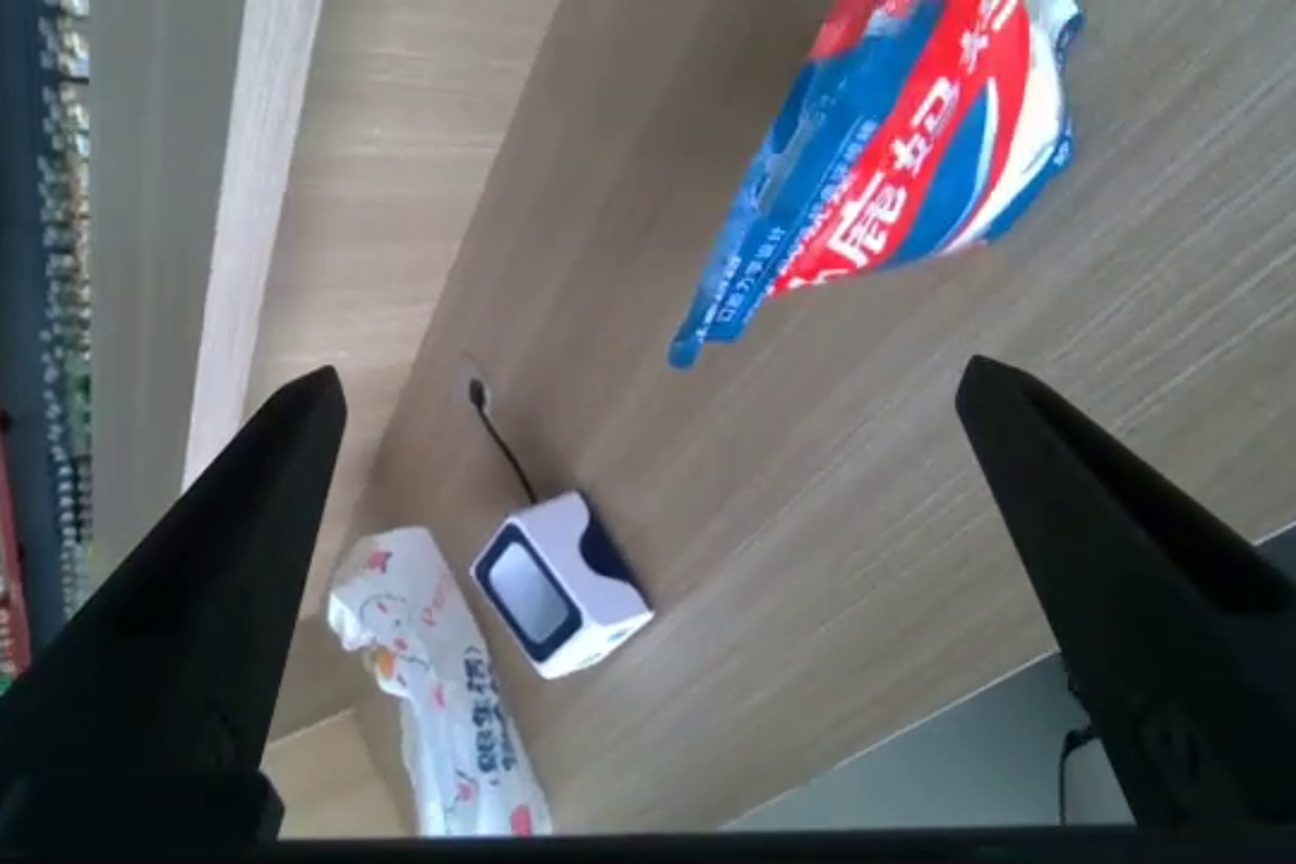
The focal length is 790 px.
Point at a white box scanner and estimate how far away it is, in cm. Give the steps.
Location: (553, 574)
Endpoints: (513, 514), (607, 654)
Span in the image = √((607 - 513)² + (654 - 514)²) = 169 px
Real span ≈ 11.9 cm
Distance from the camera = focal length · real span / span in the image = 790 · 11.9 / 169 = 55.6 cm
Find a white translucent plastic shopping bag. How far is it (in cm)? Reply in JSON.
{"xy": [399, 615], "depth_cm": 67.0}
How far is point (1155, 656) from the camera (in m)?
0.08
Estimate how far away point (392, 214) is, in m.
0.56
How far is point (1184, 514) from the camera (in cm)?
8.6
